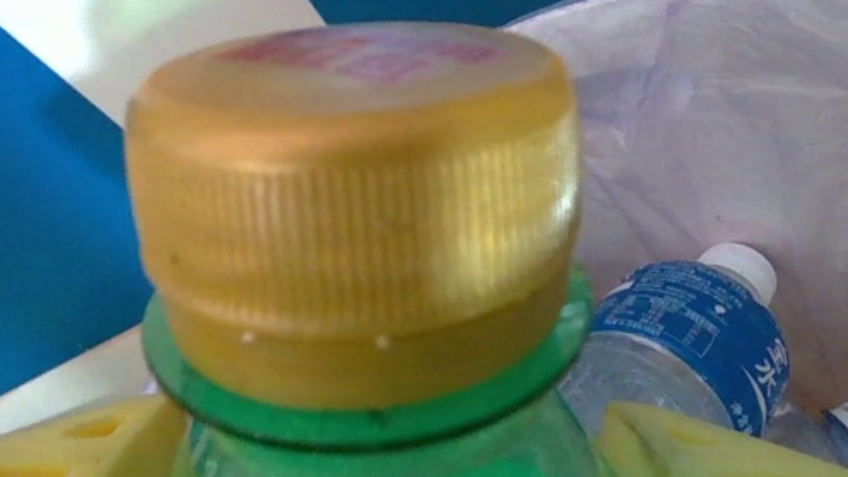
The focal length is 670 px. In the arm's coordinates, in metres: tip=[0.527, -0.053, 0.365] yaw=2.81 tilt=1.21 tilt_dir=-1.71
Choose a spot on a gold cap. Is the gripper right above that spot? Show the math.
Gold cap: at (354, 194)
Spot straight below the gripper: (394, 433)
Gap right in the image ≈ 0.020 m (measured parallel to the ground, though from here the point appears left of the landing spot)
Gap up in the image ≈ 0.000 m
Image right, in the arm's axes = (cos(yaw), sin(yaw)) = (cos(2.81), sin(2.81)) = (-0.946, 0.326)
Image up, in the arm's axes = (-sin(yaw), cos(yaw)) = (-0.326, -0.946)
Move = gap right × image right + gap up × image up = 0.020 × (-0.946, 0.326) + 0.000 × (-0.326, -0.946) = (-0.019, 0.007) m
Target = tip + move = (0.527, -0.053) + (-0.019, 0.007) = (0.508, -0.046) m
Distance to move = √((-0.019)² + 0.007²) = 0.02025 m
Lined up (within 0.02 m)? 0.02025 ≥ 0.02, so no
